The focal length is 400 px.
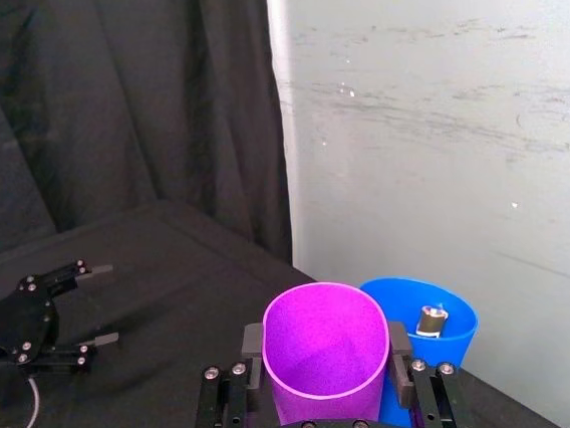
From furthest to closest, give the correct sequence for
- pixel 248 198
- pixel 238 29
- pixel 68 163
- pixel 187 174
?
1. pixel 248 198
2. pixel 187 174
3. pixel 238 29
4. pixel 68 163

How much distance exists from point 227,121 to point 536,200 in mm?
598

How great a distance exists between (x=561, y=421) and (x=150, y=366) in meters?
0.672

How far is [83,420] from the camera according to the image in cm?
37.9

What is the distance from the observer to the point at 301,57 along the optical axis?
814mm

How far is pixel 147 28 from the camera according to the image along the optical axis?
0.708 m

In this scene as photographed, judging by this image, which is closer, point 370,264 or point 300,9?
point 300,9

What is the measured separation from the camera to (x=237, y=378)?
139 millimetres

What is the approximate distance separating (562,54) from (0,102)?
80.5 cm

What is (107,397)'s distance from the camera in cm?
40.1

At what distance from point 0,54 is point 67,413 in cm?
54.3

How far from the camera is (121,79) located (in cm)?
72.1

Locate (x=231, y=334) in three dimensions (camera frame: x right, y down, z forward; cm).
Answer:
(-6.2, 14.0, 46.4)

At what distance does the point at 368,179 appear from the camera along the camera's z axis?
0.789 meters

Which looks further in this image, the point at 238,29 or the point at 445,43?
the point at 238,29

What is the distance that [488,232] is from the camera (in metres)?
0.628

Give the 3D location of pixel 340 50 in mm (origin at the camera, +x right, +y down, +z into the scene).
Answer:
(104, -304, 728)
